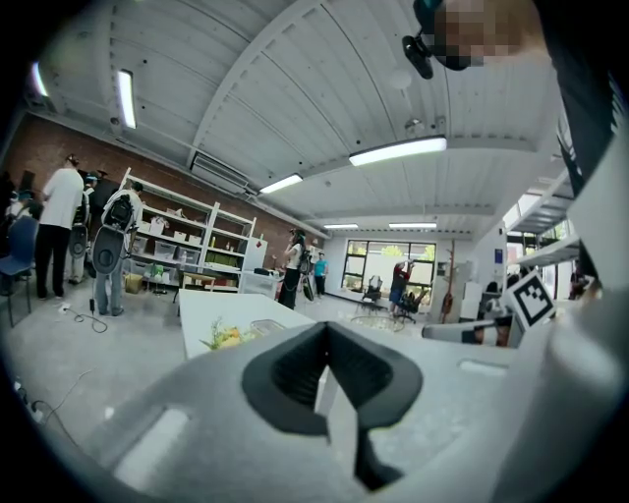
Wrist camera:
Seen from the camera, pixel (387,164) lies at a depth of 212 cm.
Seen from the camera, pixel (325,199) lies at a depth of 378 cm.
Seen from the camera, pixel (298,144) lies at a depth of 207 cm.
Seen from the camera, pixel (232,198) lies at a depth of 351 cm.
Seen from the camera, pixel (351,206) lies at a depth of 390 cm.
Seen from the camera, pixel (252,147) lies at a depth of 221 cm.
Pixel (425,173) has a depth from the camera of 203 cm.
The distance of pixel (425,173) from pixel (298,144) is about 216 cm.
